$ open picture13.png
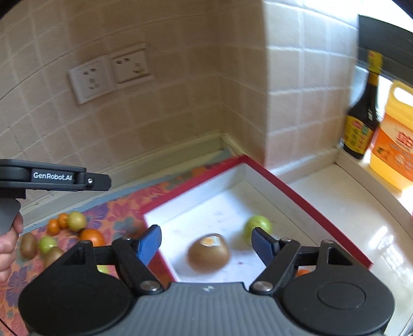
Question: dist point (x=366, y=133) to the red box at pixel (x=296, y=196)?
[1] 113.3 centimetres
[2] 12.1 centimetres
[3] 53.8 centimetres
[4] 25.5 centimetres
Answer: 4

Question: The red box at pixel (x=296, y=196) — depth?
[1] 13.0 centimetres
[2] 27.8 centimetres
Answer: 2

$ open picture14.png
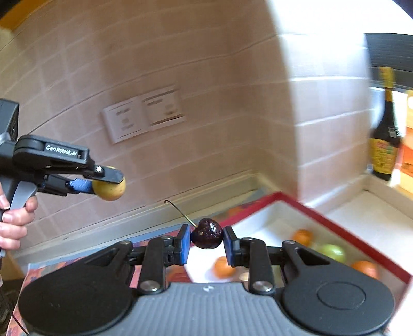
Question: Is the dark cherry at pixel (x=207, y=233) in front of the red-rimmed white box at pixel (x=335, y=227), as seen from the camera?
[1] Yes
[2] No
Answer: 1

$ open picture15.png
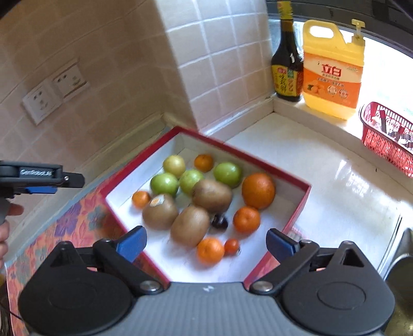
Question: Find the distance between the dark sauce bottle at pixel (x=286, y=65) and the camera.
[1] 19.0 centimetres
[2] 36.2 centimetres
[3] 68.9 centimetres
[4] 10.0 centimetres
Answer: 2

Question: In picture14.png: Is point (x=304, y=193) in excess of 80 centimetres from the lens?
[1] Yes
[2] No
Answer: 2

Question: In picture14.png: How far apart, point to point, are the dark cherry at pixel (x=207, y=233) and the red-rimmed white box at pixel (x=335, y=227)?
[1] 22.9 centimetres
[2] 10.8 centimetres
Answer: 1

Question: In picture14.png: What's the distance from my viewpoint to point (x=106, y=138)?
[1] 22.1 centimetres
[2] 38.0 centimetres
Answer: 2

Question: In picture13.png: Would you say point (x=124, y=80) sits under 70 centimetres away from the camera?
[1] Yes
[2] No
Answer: 1

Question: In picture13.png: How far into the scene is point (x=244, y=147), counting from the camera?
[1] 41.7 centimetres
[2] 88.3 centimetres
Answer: 1

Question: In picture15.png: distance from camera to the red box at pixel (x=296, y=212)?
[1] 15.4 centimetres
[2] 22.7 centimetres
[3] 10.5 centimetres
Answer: 2

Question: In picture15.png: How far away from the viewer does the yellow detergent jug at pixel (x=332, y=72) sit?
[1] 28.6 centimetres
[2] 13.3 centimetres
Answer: 1

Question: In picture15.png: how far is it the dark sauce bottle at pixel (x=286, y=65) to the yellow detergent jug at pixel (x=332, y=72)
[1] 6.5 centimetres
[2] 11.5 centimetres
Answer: 2

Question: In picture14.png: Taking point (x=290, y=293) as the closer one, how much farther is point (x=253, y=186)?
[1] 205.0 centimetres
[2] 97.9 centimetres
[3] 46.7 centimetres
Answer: 3

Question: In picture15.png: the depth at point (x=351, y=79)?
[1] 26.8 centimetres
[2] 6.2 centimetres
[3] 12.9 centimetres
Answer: 1

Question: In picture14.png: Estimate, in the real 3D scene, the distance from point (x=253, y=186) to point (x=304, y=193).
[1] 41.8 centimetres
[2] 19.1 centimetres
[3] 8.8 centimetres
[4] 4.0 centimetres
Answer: 2

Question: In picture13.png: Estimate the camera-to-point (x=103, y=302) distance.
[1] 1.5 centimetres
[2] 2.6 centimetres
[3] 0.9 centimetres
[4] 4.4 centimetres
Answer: 4

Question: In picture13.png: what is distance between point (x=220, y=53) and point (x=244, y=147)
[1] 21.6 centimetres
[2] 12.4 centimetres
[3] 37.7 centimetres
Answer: 1

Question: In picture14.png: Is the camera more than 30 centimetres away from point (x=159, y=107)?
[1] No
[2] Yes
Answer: 2

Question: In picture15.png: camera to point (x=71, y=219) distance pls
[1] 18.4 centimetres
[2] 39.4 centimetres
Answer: 2

